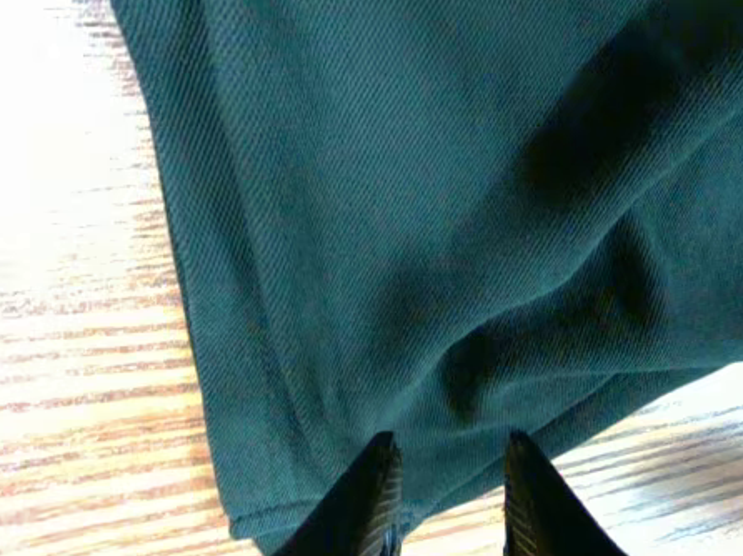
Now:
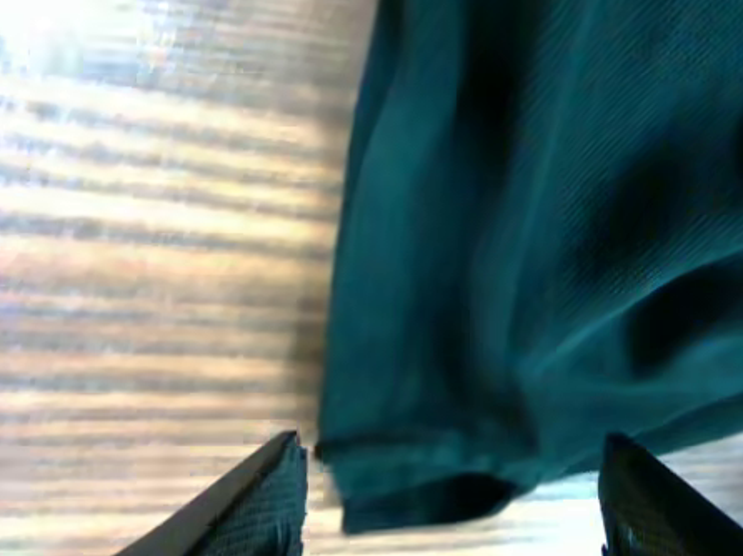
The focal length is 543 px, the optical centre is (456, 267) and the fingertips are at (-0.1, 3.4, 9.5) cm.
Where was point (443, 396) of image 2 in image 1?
[308, 468]
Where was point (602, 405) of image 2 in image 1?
[448, 450]
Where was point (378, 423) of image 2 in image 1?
[271, 503]
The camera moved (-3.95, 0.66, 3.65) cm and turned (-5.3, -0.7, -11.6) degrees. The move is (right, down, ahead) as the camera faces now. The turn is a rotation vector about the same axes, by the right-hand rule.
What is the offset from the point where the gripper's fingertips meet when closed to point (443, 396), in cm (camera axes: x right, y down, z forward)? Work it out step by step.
In image 1: (308, 468)
Lens distortion: small
With the camera's turn undone = (308, 468) rotated by (5.3, 0.7, 11.6) degrees = (288, 381)
Parallax in x = 288 - 443 = -155 px
Pixels from centre = 288 - 456 = -168 px
Depth = (focal length × move right - pixels from centre × move ahead) / parallax = (543 × (-3.95) - (-168) × 3.65) / (-155) = (-2144.85 - (-613.2)) / (-155) = -1531.65 / (-155) = 9.9 cm
Right of the camera = (x - centre x) × depth / focal length = (443 - 456) × 9.9 / 543 = -0.2 cm
Down from the camera = (y - centre y) × depth / focal length = (396 - 267) × 9.9 / 543 = 2.4 cm
From the fingertips = (right, down, depth) - fingertips = (-0.2, 2.4, 9.9) - (-0.1, 3.4, 9.5) = (-0.1, -1.0, 0.4) cm
If I closed now, would that point be between the fingertips? maybe
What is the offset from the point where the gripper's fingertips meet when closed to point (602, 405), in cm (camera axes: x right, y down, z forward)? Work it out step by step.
In image 1: (448, 450)
Lens distortion: small
With the camera's turn undone = (448, 450) rotated by (5.3, 0.7, 11.6) degrees = (424, 391)
Parallax in x = 424 - 602 = -178 px
Pixels from centre = 424 - 456 = -32 px
Depth = (focal length × move right - pixels from centre × move ahead) / parallax = (543 × (-3.95) - (-32) × 3.65) / (-178) = (-2144.85 - (-116.8)) / (-178) = -2028.05 / (-178) = 11.4 cm
Right of the camera = (x - centre x) × depth / focal length = (602 - 456) × 11.4 / 543 = 3.1 cm
Down from the camera = (y - centre y) × depth / focal length = (405 - 267) × 11.4 / 543 = 2.9 cm
From the fingertips = (right, down, depth) - fingertips = (3.1, 2.9, 11.4) - (-0.1, 3.4, 9.5) = (3.2, -0.5, 1.9) cm
If I closed now, would that point be between the fingertips? no
